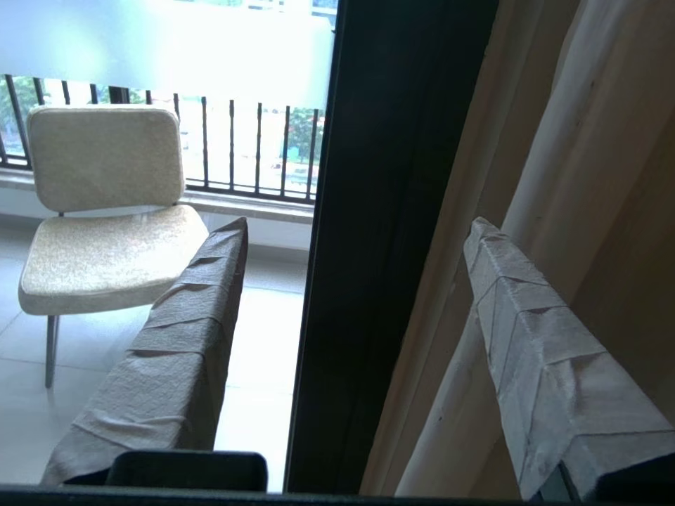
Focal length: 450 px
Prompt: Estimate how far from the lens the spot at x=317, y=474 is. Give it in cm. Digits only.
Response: 69.1

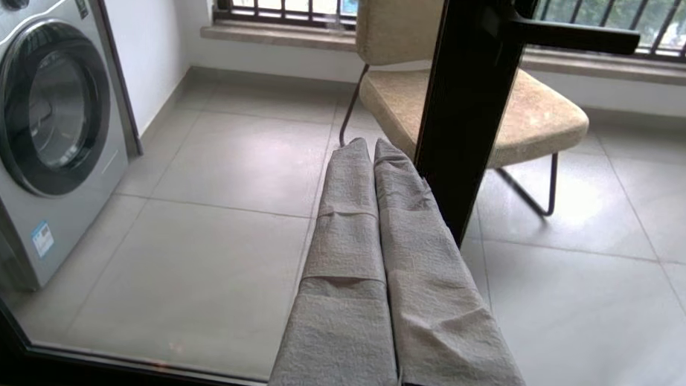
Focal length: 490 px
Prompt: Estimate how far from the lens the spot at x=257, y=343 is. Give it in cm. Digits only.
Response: 131.8

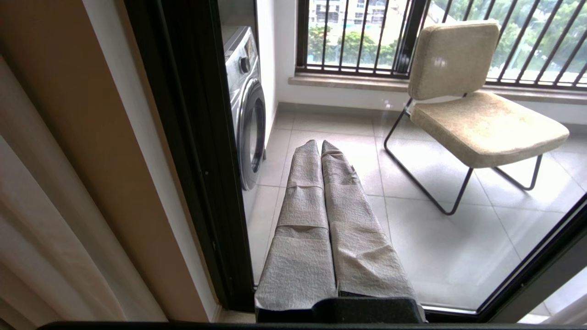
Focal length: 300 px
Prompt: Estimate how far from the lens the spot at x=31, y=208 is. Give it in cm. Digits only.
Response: 51.6

